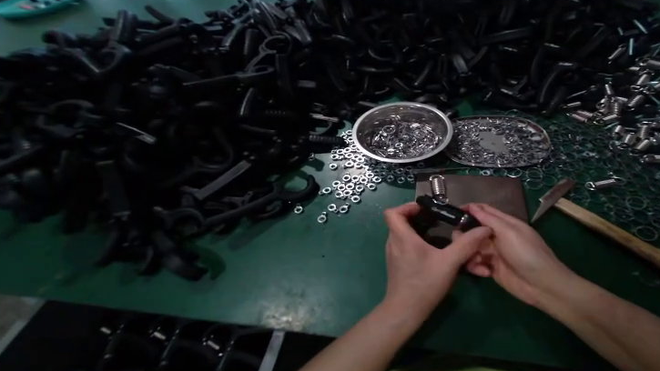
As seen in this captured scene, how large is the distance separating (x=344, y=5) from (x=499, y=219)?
627 mm

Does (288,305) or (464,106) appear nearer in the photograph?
(288,305)

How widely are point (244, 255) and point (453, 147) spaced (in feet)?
1.224

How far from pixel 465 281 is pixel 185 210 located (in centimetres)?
39.5

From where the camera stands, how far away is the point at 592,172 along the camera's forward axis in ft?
1.166

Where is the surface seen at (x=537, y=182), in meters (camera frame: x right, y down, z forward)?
(0.305, 0.000, 0.374)

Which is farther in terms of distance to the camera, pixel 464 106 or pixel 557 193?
pixel 464 106

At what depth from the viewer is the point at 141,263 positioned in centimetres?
48.9

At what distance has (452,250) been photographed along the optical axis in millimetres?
262

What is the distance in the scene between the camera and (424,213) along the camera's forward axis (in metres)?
0.306

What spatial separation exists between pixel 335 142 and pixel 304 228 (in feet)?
0.644

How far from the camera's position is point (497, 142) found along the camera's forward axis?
0.419 meters

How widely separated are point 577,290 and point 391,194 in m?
0.258

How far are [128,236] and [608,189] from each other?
2.223 feet

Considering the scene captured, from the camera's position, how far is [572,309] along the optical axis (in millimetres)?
222

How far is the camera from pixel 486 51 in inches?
16.27

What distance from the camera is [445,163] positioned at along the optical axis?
0.430 m

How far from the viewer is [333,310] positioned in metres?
0.387

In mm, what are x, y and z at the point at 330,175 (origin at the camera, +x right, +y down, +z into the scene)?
(3, -24, 485)

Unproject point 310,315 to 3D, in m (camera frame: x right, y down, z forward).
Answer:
(-0.014, 0.193, 0.392)
